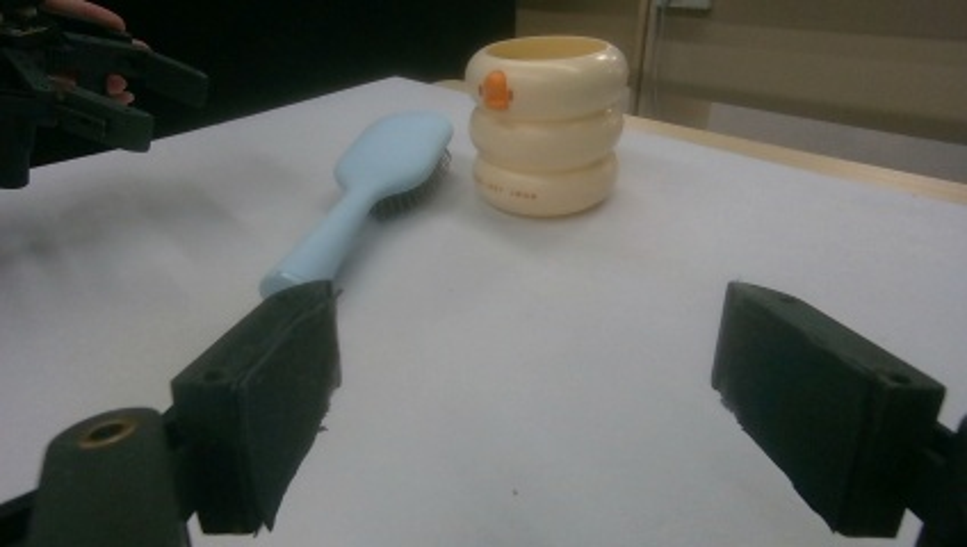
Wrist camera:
[request] Let's figure out how wide the cup is.
[reply] 9.7cm
[request] Which object, the brush or the cup, has more distance to the camera?
[reply] the brush
